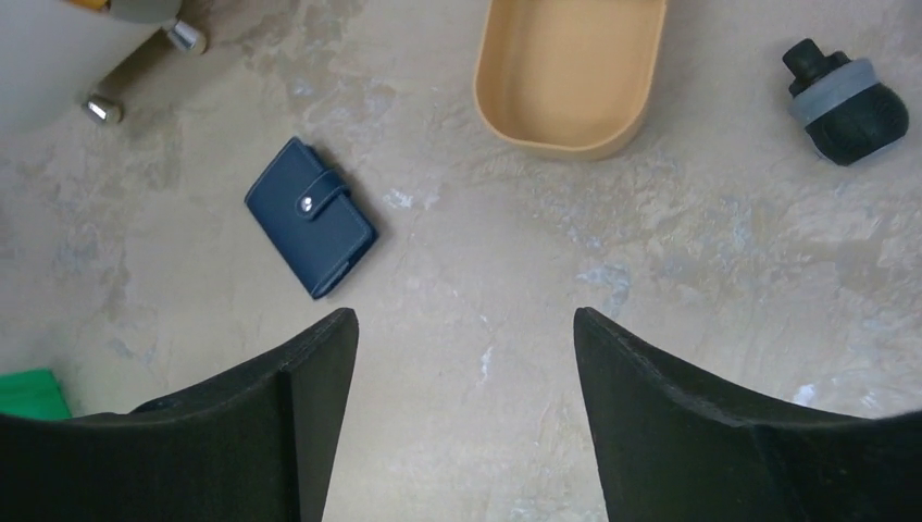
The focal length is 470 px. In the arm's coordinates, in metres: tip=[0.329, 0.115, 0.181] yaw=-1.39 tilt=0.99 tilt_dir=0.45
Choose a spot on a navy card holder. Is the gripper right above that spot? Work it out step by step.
Navy card holder: pixel (321, 233)
Going straight down, the gripper lands at: (566, 301)
Error right in the image ≈ -0.177 m
Error up in the image ≈ 0.050 m
Image right, in the arm's axes = (cos(yaw), sin(yaw)) = (cos(-1.39), sin(-1.39)) = (0.180, -0.984)
Image up, in the arm's axes = (-sin(yaw), cos(yaw)) = (0.984, 0.180)
Move = error right * image right + error up * image up = -0.177 * (0.180, -0.984) + 0.050 * (0.984, 0.180) = (0.017, 0.183) m
Goal = tip + move = (0.329, 0.115) + (0.017, 0.183) = (0.346, 0.298) m
Distance to move = sqrt(0.017^2 + 0.183^2) = 0.184 m
Lined up (within 0.02 m)? 0.184 >= 0.02, so no
